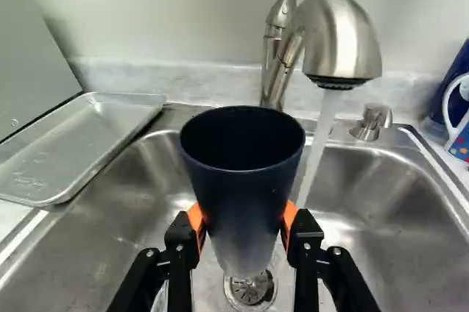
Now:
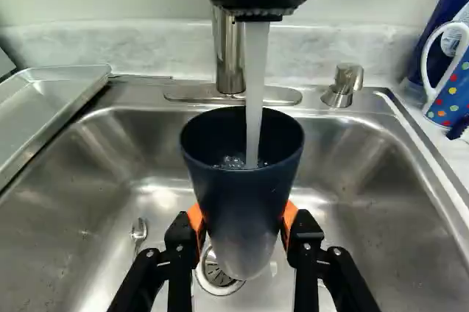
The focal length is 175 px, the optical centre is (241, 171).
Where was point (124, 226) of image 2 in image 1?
[159, 236]
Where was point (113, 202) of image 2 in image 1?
[152, 213]
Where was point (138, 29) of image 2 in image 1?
[192, 68]
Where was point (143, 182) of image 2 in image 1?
[178, 197]
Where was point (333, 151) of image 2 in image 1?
[360, 179]
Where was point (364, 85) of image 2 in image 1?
[388, 121]
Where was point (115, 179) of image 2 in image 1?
[156, 193]
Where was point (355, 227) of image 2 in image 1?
[383, 256]
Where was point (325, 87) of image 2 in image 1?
[353, 122]
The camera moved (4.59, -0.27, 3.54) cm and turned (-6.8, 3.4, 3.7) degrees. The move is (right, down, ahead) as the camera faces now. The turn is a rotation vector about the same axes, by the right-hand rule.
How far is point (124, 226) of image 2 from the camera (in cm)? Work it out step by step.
In image 1: (159, 236)
Lens distortion: small
With the camera's turn undone = (159, 236) rotated by (6.8, -3.4, -3.7) degrees = (153, 220)
Shift in x = 153 - 124 = 29 px
Pixels from centre = 153 - 241 = -88 px
Depth = (focal length * move right - pixels from centre * move ahead) / shift = (175 * 4.59 - (-88) * 3.54) / 29 = (803.25 - (-311.52)) / 29 = 1114.77 / 29 = 38.4 cm
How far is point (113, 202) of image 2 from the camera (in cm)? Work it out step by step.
In image 1: (152, 213)
Lens distortion: small
With the camera's turn undone = (152, 213) rotated by (6.8, -3.4, -3.7) degrees = (143, 199)
Shift in x = 143 - 113 = 30 px
Pixels from centre = 143 - 241 = -98 px
Depth = (focal length * move right - pixels from centre * move ahead) / shift = (175 * 4.59 - (-98) * 3.54) / 30 = (803.25 - (-346.92)) / 30 = 1150.17 / 30 = 38.3 cm
